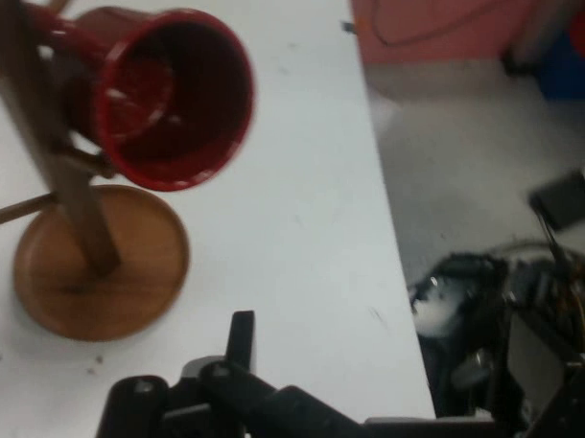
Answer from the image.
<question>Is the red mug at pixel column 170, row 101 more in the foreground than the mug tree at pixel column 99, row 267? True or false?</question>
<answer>True.</answer>
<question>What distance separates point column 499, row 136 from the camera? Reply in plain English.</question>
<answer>53.4 inches from the camera.</answer>
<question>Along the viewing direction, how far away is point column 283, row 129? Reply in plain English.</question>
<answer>24.4 inches from the camera.</answer>
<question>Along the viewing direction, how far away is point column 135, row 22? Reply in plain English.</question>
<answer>It's roughly 11.7 inches from the lens.</answer>
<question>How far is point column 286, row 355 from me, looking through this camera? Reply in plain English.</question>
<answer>Around 19.9 inches.</answer>
